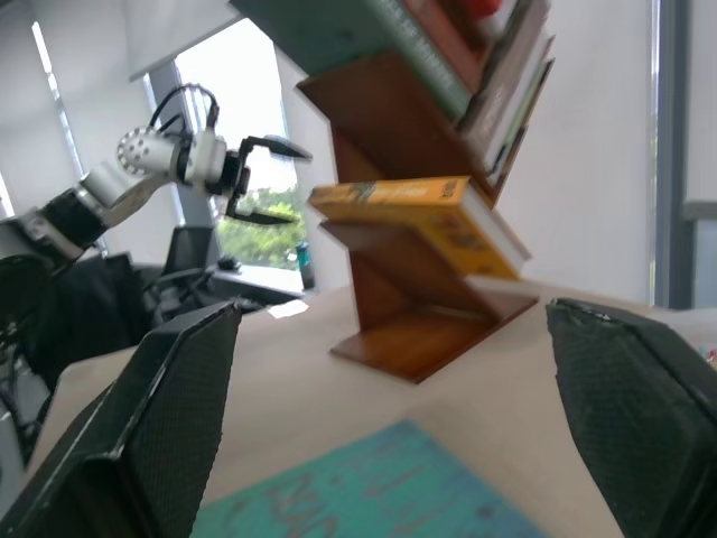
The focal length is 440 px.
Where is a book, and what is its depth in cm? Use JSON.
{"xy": [441, 207], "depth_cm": 40.5}
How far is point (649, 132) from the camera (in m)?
0.769
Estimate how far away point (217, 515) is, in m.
0.322
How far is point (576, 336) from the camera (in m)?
0.087
